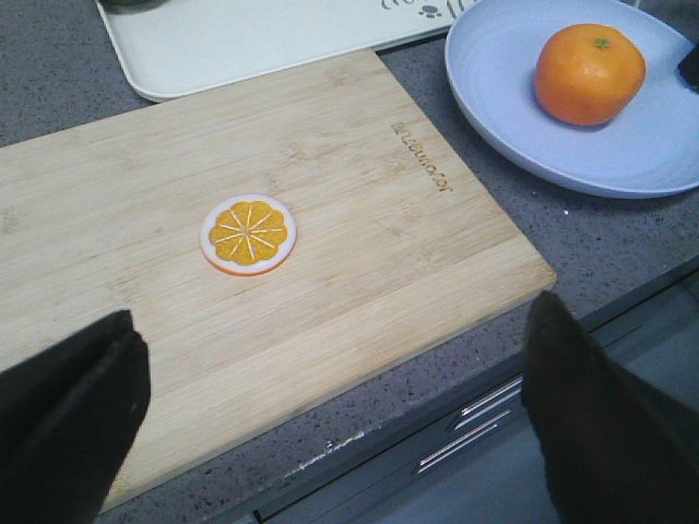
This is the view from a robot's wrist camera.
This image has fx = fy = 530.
* **camera-to-orange slice at x=248, y=234 distance (inches):** 13
* **the point at x=165, y=21 camera distance (inches):** 18
* **the cutting board at x=360, y=218 to the orange slice at x=248, y=234 straight line (inches):** 3
* **range the point at x=305, y=373 to the point at x=333, y=166 (inches):** 6
* **lens-to-cutting board at x=360, y=218 distance (inches):** 13
* **range offset the point at x=333, y=166 behind the point at x=305, y=373 (inches):** 3
* **estimated 3D distance, the point at x=589, y=170 to the point at x=628, y=286 (inches):** 4
